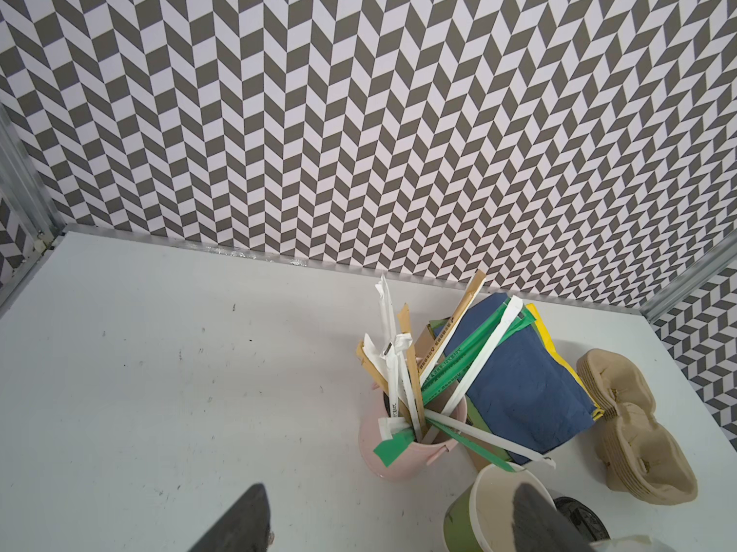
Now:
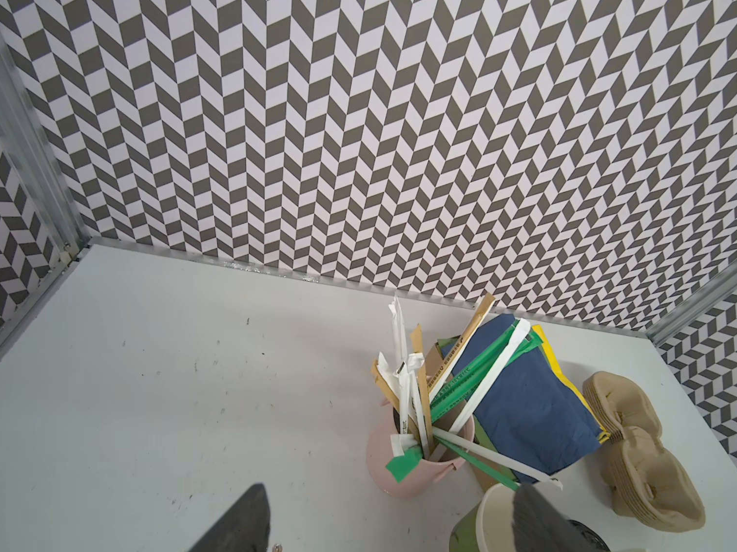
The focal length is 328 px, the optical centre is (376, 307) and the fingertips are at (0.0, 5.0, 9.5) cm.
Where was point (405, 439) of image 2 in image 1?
[395, 422]
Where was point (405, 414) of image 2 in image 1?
[395, 396]
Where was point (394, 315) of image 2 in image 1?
[382, 296]
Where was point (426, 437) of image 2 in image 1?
[418, 419]
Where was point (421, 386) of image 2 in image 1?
[411, 368]
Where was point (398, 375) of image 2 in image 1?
[386, 357]
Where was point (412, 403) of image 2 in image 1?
[401, 386]
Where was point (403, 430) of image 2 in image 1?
[394, 413]
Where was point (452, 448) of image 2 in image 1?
[444, 430]
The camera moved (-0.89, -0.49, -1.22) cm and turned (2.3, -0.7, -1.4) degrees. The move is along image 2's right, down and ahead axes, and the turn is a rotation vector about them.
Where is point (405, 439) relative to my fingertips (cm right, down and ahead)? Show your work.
In image 1: (395, 422)
Lens distortion: small
Without the rotation = (395, 422) rotated by (-2.3, 0.7, 1.4) degrees = (396, 438)
Disparity in x = 396 − 405 = -9 px, too small to triangulate
Estimated depth ≈ 30.1 cm
Right of the camera ≈ 2.6 cm
Down from the camera ≈ 11.3 cm
Offset = (right, down, depth) − fingertips = (2.6, 11.3, 30.1) − (0.0, 5.0, 9.5) = (2.6, 6.3, 20.6) cm
Between the fingers? no
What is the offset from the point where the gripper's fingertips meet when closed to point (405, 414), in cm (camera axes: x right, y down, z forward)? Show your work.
In image 1: (395, 396)
Lens distortion: small
Without the rotation = (395, 396) rotated by (-2.3, 0.7, 1.4) degrees = (397, 411)
Disparity in x = 397 − 405 = -8 px, too small to triangulate
Estimated depth ≈ 29.2 cm
Right of the camera ≈ 2.5 cm
Down from the camera ≈ 8.9 cm
Offset = (right, down, depth) − fingertips = (2.5, 8.9, 29.2) − (0.0, 5.0, 9.5) = (2.5, 3.9, 19.7) cm
Between the fingers? no
